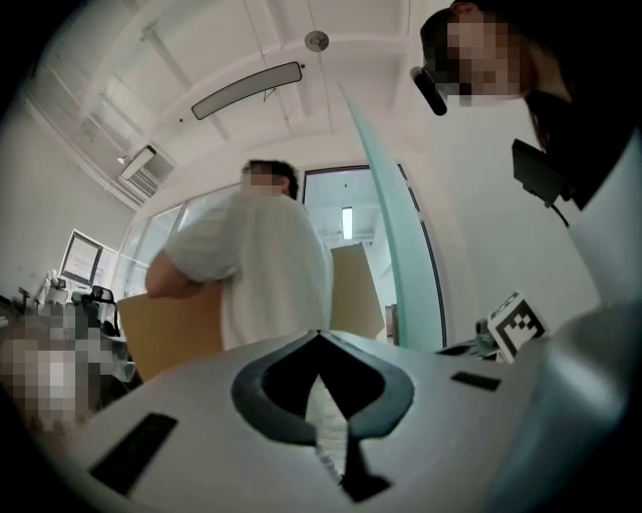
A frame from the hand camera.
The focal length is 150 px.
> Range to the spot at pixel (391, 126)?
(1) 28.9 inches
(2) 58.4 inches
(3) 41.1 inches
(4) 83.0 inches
2
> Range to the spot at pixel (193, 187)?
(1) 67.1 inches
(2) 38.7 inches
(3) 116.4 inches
1
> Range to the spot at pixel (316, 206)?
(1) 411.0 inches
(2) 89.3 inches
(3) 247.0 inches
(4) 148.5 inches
4
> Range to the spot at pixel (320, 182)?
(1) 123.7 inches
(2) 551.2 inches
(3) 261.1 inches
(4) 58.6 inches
1
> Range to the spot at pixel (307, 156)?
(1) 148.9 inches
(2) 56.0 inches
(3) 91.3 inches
2
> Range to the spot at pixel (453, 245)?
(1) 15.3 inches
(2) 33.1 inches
2
